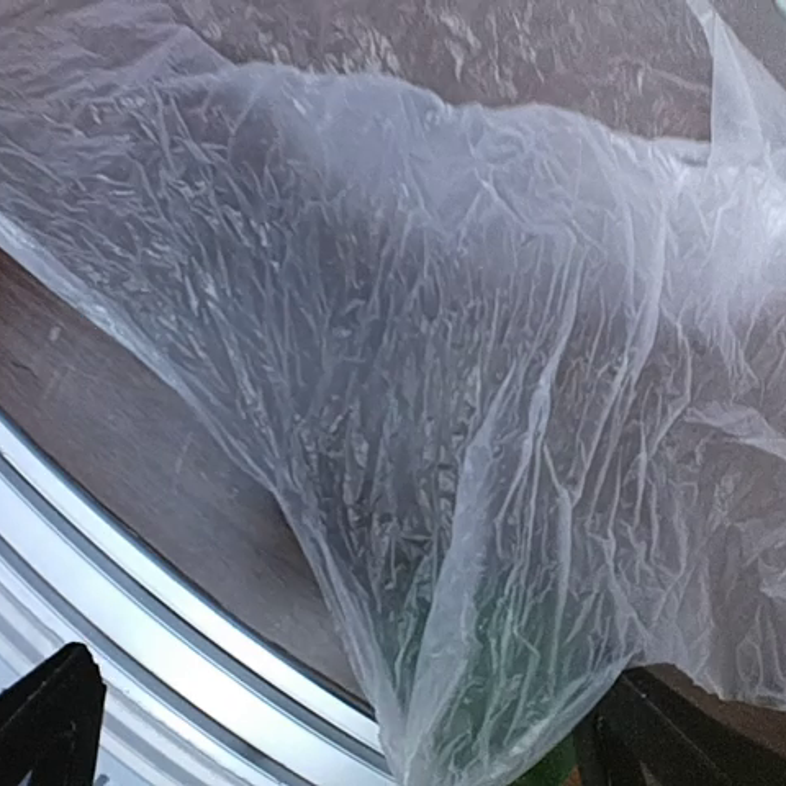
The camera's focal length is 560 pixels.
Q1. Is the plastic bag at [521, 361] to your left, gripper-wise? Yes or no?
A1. no

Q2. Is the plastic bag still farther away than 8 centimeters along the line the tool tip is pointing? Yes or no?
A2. yes

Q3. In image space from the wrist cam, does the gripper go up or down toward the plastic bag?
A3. up

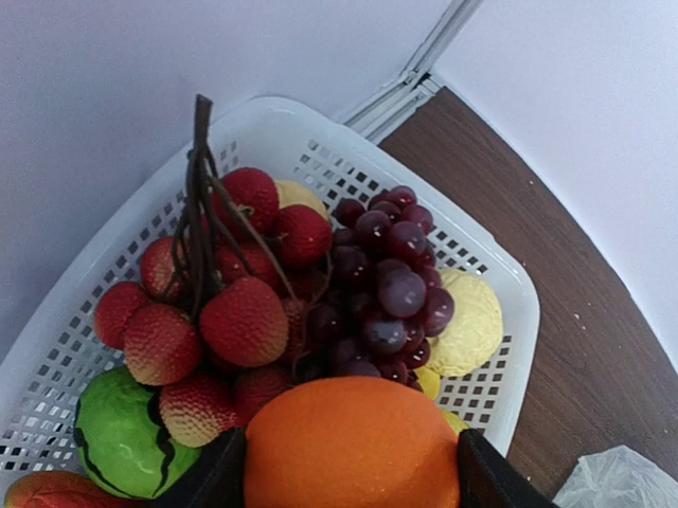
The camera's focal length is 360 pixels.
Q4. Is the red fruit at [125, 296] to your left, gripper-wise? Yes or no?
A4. yes

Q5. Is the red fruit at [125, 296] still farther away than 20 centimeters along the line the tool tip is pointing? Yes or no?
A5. no

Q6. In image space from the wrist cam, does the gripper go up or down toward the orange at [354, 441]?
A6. up

